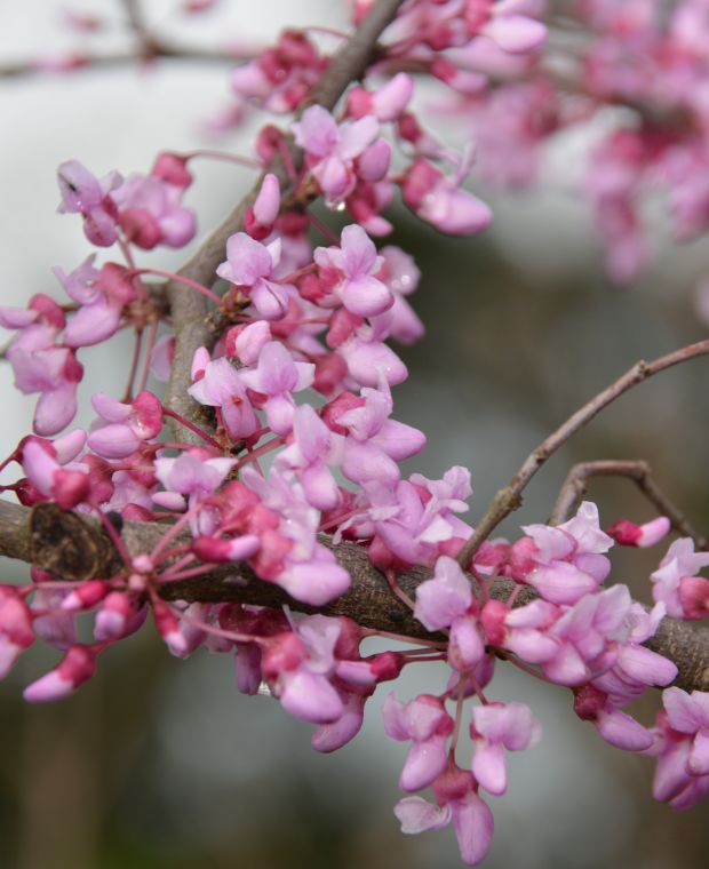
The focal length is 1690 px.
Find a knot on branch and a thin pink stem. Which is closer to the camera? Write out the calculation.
Knot on branch: at (70, 545), depth ≈ 16.3 cm
Thin pink stem: at (184, 281), depth ≈ 19.3 cm
Depths: 16.3 < 19.3
Answer: knot on branch
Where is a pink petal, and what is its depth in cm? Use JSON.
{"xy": [443, 596], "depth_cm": 16.7}
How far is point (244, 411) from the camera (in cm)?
17.7
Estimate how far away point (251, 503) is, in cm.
16.5
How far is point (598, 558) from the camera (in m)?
0.176
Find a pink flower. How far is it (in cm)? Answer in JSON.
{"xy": [295, 543], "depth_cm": 16.2}
